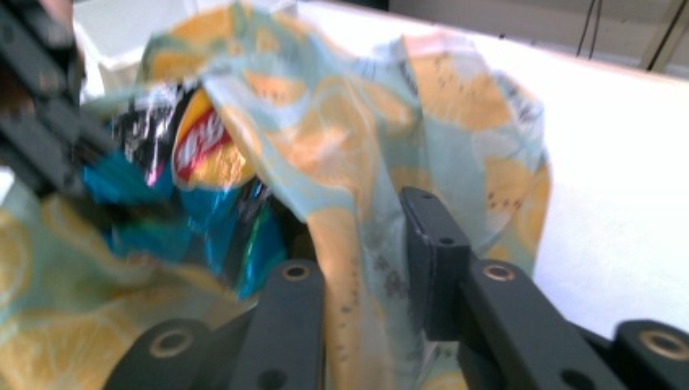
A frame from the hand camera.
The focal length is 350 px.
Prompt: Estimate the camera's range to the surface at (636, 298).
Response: 18.4 centimeters.

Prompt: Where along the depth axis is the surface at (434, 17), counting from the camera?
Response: 155.8 centimeters.

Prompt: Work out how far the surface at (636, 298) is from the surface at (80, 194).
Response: 24.4 centimeters.

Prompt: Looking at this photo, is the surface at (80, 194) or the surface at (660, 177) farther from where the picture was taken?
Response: The surface at (660, 177).

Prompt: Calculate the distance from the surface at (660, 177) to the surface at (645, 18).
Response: 126.1 centimeters.

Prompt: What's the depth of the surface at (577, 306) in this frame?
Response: 18.4 centimeters.

